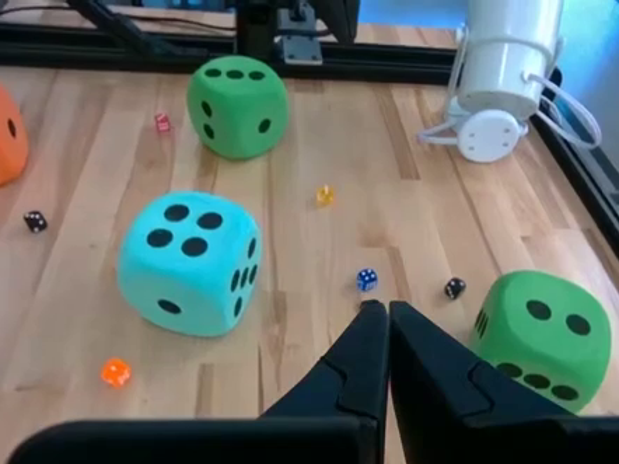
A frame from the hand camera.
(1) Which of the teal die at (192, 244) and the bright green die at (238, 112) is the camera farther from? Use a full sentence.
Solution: Of the teal die at (192, 244) and the bright green die at (238, 112), the more remote from the camera is the bright green die.
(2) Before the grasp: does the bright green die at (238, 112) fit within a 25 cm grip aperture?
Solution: yes
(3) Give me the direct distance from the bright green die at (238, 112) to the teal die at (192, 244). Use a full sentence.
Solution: The teal die at (192, 244) lies at a distance from the bright green die at (238, 112) of about 0.189 m.
